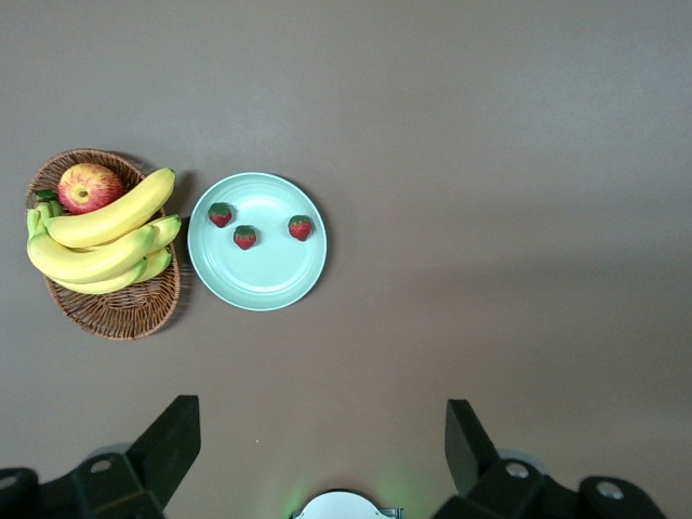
Relative to the jaws, the side-to-side position of the small red strawberry at 298,224 is 5.9 cm to the left.
The distance from the camera to the small red strawberry at 298,224 is 56.9 cm.
The gripper, to aim squarely at the small red strawberry at 298,224, must move in the image up.
